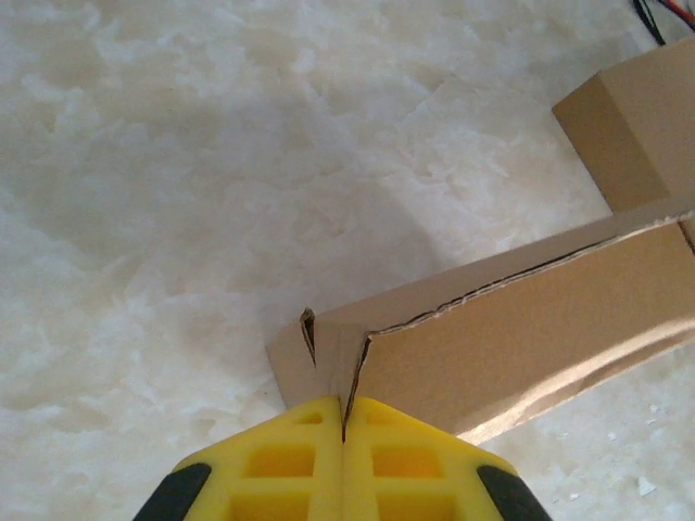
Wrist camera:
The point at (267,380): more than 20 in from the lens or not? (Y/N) N
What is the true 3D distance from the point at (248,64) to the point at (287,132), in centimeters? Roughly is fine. 6 cm
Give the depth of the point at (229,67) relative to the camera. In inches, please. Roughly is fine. 12 in
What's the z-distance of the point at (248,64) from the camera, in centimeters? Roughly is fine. 31 cm
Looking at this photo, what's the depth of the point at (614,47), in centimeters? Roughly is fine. 42 cm
